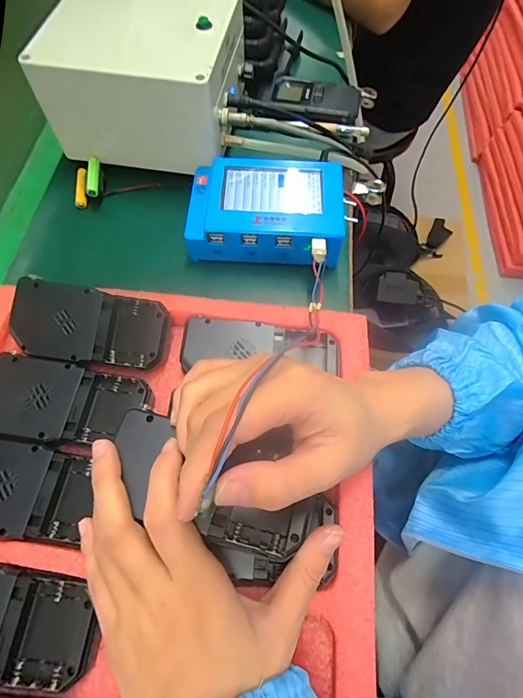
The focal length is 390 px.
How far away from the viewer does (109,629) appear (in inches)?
7.87

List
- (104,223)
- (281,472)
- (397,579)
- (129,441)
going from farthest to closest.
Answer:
(104,223) > (397,579) > (129,441) > (281,472)

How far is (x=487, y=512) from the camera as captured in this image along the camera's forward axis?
24.2 centimetres

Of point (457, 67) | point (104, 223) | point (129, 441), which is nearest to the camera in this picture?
point (129, 441)

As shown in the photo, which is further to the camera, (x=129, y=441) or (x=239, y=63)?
(x=239, y=63)

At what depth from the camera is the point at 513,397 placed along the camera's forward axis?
0.266m

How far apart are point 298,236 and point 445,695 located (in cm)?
34.9

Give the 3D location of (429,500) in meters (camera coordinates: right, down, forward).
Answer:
(0.121, 0.110, 0.281)

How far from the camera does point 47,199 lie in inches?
15.50

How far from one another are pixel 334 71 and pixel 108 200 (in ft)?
0.994

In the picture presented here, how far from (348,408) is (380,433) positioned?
0.039 metres

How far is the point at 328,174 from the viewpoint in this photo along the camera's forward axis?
1.179 feet

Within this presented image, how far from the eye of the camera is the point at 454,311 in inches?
29.94

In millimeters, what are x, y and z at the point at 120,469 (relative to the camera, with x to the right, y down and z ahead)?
(-75, 65, 210)

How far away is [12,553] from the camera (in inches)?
9.27

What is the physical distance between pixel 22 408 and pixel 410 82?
85.2 cm

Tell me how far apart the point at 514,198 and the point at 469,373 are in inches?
48.43

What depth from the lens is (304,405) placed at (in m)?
0.184

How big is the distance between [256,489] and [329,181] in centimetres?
29.1

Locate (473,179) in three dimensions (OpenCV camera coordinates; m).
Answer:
(0.757, -0.605, 1.394)

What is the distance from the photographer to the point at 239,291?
14.40 inches

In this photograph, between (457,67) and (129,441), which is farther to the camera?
(457,67)

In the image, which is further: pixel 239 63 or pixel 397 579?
pixel 239 63
